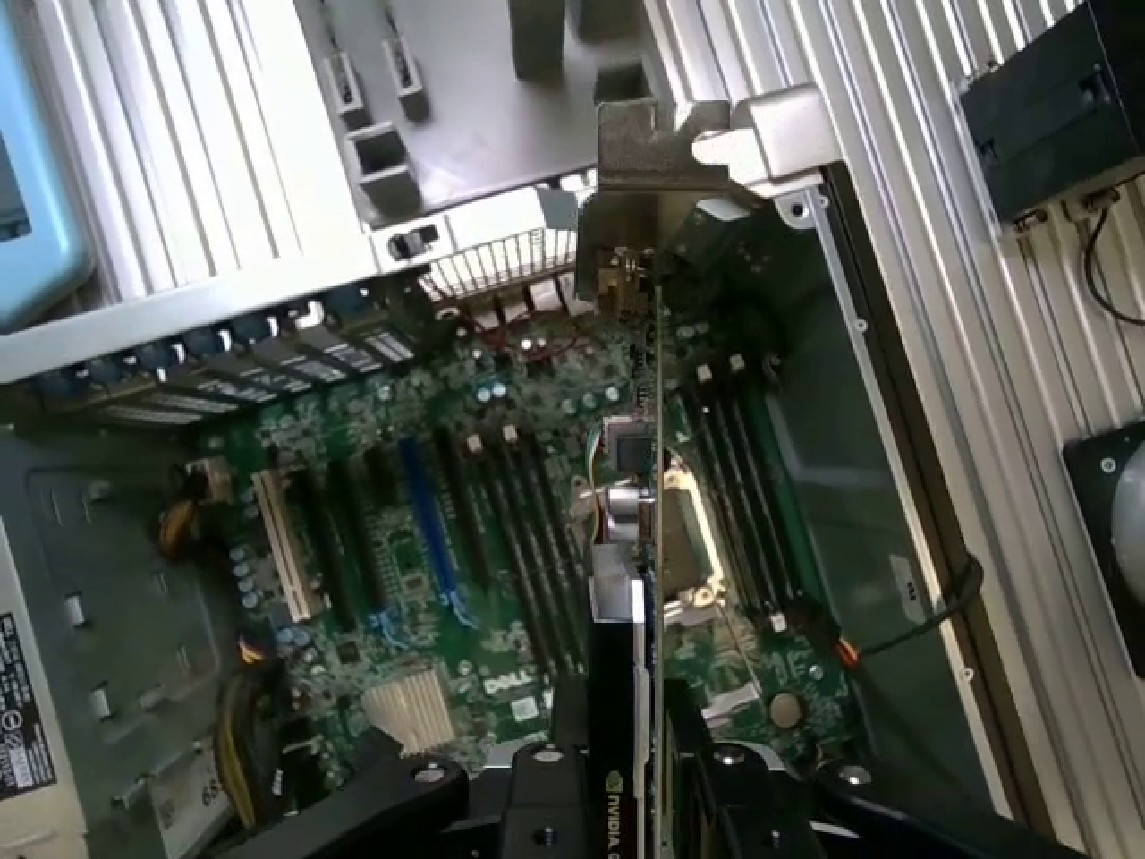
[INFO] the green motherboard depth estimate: 40.6 centimetres
